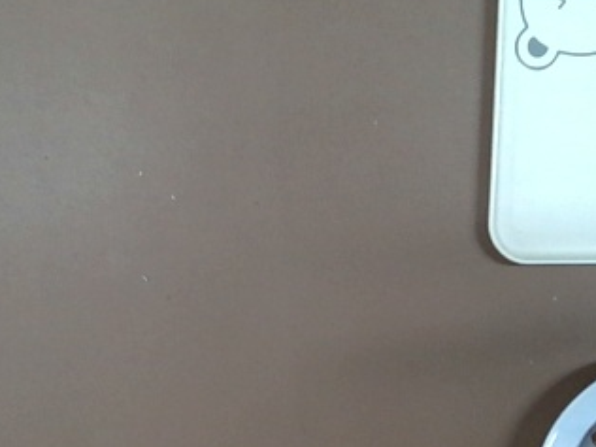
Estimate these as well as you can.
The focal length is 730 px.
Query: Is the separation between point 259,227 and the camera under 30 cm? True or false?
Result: False
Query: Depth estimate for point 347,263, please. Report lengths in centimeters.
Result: 60.8 cm
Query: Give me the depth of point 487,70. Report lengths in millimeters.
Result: 611 mm
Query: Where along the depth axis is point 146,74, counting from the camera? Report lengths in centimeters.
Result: 59.3 cm
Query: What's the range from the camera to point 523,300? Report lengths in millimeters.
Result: 620 mm
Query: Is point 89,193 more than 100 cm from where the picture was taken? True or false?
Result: False
